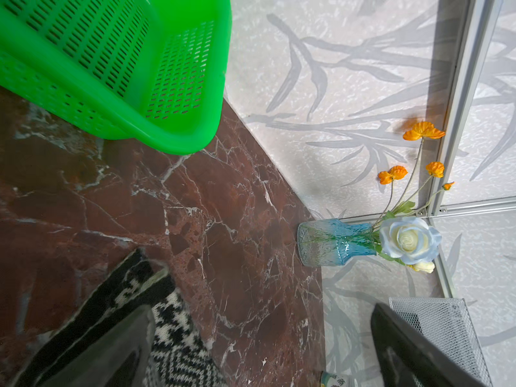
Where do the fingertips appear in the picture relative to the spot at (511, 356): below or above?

Above

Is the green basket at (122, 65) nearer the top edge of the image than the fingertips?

Yes

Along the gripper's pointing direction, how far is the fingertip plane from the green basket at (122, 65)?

7.8 in

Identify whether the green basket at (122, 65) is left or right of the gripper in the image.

Left

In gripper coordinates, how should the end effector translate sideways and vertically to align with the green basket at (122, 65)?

Left: 5.8 in, up: 3.8 in

